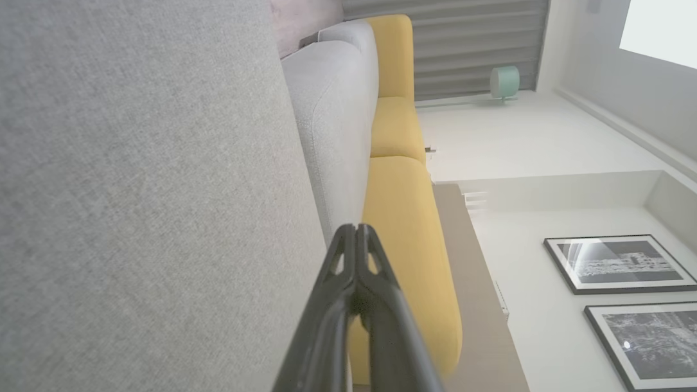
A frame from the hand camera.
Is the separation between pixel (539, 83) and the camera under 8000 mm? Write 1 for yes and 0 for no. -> 1
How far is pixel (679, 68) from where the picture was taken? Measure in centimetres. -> 206.4 cm
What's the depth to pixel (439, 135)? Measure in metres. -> 2.840 m
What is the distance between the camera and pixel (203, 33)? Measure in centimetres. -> 21.1 cm
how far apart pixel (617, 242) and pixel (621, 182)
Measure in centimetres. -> 46.6 cm
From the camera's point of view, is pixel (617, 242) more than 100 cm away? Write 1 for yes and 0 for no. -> 1
